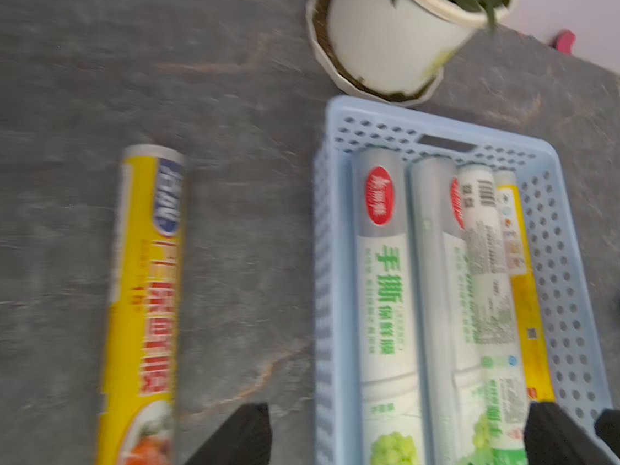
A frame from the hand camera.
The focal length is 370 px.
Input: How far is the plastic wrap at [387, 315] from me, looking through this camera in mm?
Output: 298
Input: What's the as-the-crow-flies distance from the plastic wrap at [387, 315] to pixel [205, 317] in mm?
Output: 141
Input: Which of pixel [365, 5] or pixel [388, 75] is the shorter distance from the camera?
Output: pixel [365, 5]
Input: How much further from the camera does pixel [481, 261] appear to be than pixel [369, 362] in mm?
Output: 44
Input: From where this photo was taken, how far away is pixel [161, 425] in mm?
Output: 261
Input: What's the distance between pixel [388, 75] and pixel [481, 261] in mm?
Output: 204
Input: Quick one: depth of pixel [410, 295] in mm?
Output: 304
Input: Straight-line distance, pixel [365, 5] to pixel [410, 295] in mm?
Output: 243
